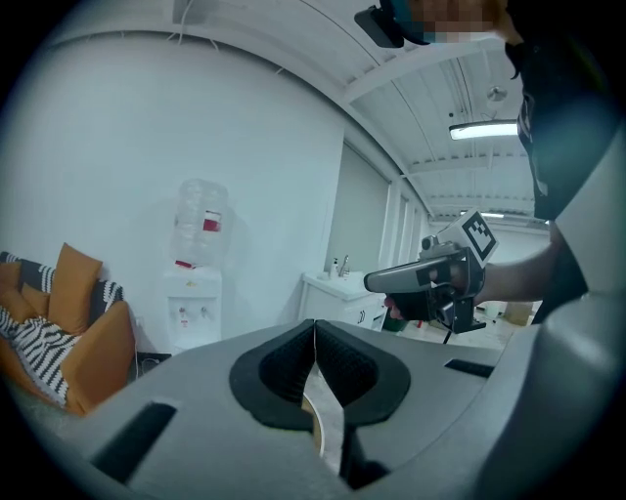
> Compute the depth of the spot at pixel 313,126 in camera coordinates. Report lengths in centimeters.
Relative to the camera, the spot at pixel 313,126 sits at a depth of 125.4 cm.
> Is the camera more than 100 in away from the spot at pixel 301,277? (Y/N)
N
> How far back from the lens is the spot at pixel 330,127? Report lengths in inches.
From the viewpoint of this photo, the spot at pixel 330,127 is 54.7 in away.
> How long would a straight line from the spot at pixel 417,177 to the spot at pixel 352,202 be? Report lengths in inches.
The estimated distance from the spot at pixel 352,202 to the spot at pixel 417,177 is 89.7 in.
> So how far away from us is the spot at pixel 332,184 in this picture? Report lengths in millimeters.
The z-distance from the camera to the spot at pixel 332,184 is 1498 mm.
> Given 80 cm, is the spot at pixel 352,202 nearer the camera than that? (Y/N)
N
